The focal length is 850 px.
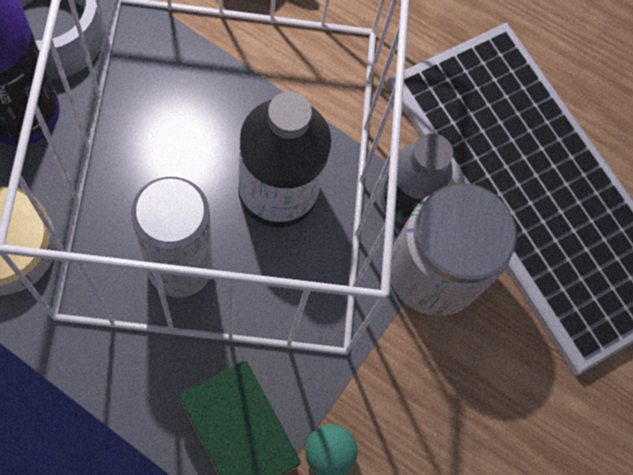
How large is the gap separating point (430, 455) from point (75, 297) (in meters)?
0.309

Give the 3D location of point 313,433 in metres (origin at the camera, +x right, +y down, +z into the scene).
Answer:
(-0.003, 0.147, 0.638)

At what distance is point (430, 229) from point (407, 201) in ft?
0.236

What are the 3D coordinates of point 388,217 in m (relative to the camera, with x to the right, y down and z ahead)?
(0.045, -0.013, 0.534)

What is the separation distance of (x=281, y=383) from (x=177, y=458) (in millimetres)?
99

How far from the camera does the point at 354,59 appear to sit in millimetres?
776

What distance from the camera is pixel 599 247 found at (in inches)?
28.38

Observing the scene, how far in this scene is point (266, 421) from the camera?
0.622 metres

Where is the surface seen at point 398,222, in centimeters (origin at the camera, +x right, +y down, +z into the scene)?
(7.0, -1.2, 72.7)

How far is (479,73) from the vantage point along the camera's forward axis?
76.5cm

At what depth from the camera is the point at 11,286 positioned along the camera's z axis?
65.2cm

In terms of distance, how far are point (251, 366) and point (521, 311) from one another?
0.753 ft

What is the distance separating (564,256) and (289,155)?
10.31 inches

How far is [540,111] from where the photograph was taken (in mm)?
761

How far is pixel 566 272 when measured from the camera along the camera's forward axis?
710 millimetres

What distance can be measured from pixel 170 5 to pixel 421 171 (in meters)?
0.293

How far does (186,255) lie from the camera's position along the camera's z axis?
1.920 feet

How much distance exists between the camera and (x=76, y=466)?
129.1 centimetres
